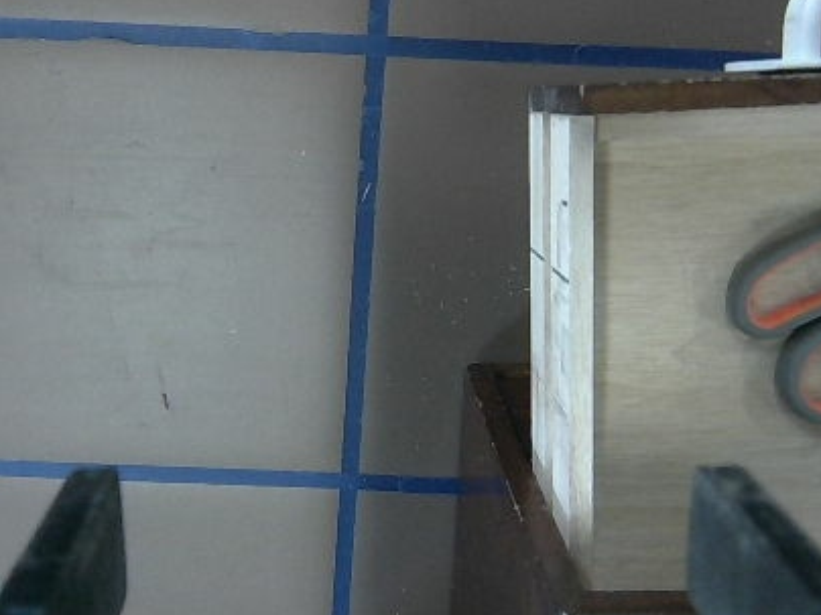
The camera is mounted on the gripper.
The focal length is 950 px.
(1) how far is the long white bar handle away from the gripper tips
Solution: 24.1 cm
